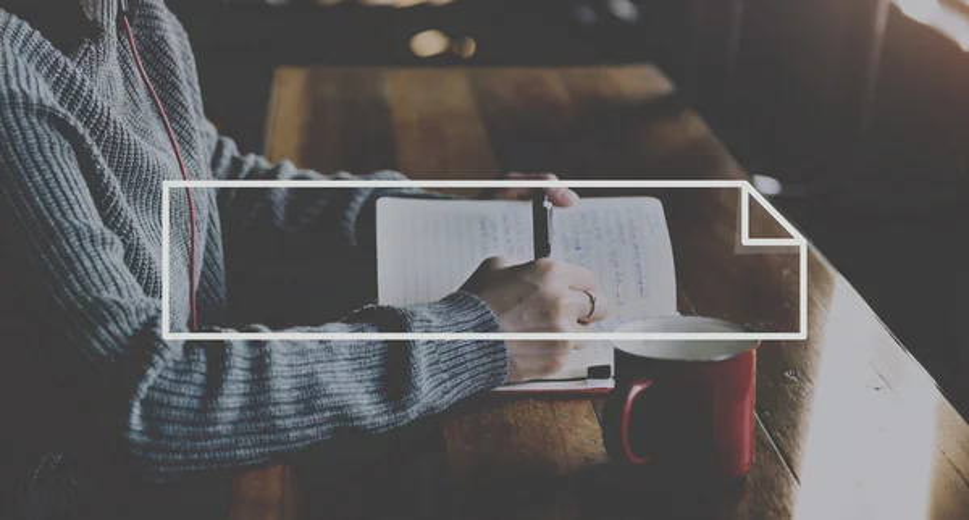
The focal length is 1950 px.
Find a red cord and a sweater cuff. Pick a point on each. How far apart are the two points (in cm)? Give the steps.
Red cord: at (180, 165), depth ~ 174.5 cm
Sweater cuff: at (461, 352), depth ~ 155.9 cm
Gap in the image plane ~ 29.9 cm
Depth gap = 174.5 - 155.9 = 18.6 cm
Total distance = sqrt(gap in the image plane**2 + depth gap**2) = sqrt(29.9**2 + 18.6**2) = 35.2 cm
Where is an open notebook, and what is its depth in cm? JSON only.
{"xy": [506, 230], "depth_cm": 175.3}
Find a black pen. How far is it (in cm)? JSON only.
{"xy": [541, 223], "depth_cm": 164.6}
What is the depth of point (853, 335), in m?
1.66
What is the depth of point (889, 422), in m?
1.51
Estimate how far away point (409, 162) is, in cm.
223.5
